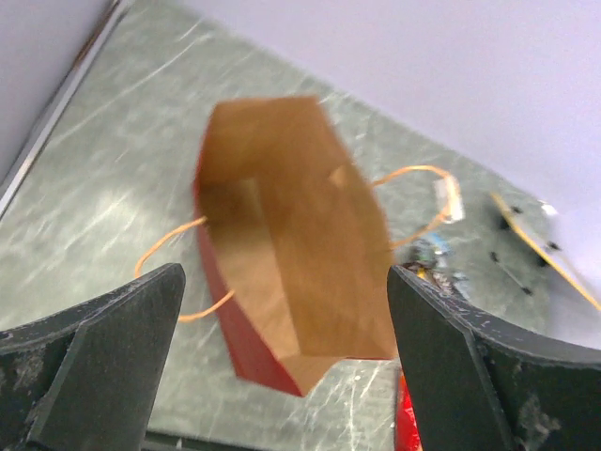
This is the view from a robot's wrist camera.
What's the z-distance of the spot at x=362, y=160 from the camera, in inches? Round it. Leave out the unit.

31

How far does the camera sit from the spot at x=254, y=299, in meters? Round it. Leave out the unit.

0.60

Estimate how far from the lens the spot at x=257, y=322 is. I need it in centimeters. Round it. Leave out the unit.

59

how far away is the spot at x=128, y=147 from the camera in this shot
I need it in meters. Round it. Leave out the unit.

0.59

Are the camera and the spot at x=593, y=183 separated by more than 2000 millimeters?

no

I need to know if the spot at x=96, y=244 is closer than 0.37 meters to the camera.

no

